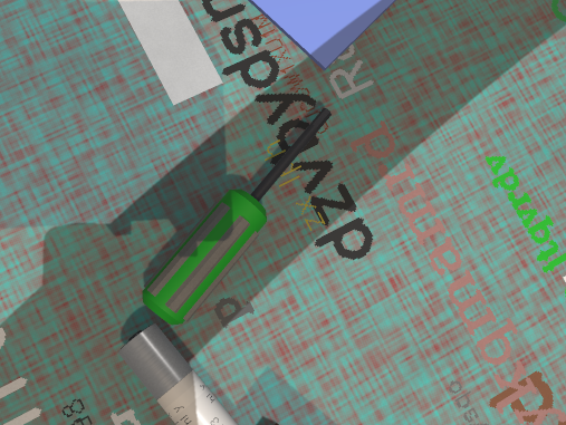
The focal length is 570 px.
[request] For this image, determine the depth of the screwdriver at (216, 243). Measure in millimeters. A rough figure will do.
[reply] around 228 mm
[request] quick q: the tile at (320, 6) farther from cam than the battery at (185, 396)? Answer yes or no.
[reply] yes
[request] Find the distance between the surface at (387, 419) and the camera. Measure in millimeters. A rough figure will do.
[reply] around 241 mm
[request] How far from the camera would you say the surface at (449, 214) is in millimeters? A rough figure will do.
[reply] around 262 mm
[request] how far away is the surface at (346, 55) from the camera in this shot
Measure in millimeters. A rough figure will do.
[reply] around 274 mm
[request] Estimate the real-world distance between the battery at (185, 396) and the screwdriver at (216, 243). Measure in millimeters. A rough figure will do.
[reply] around 61 mm
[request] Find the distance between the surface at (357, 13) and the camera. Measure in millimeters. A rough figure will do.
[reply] around 275 mm
